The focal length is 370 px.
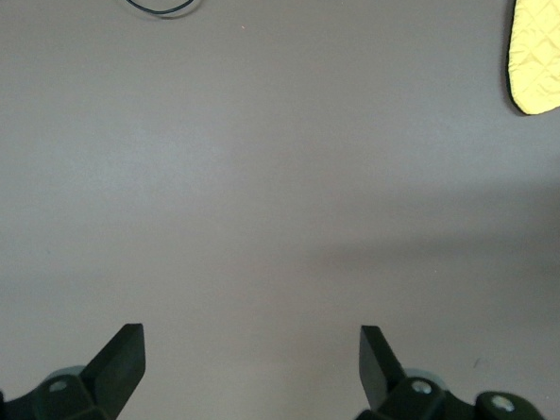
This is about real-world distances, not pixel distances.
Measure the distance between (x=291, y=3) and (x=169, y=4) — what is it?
192 millimetres

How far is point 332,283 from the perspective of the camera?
61.4cm

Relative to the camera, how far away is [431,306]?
0.620m

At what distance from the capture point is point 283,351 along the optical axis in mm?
623

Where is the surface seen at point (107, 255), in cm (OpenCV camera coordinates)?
(-28.8, 7.6, 60.5)

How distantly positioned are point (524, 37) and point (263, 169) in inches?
18.02

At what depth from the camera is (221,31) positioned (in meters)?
0.575

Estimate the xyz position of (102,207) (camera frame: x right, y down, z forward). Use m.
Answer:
(-0.293, -0.005, 0.597)

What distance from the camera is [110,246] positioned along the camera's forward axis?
603 millimetres

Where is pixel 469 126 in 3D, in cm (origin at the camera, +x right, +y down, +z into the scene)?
(30.8, -13.5, 59.3)

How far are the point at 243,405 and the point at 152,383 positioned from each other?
0.529ft

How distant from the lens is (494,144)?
0.597 m

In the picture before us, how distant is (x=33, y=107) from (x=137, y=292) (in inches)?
13.60

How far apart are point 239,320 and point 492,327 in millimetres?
431

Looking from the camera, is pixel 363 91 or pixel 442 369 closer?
pixel 363 91

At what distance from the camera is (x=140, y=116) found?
0.585 meters

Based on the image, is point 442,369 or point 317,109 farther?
point 442,369

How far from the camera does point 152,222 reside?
1.971 feet

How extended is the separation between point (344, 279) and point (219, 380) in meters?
0.276

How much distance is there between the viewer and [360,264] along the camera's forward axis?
61.1cm

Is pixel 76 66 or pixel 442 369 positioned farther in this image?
pixel 442 369
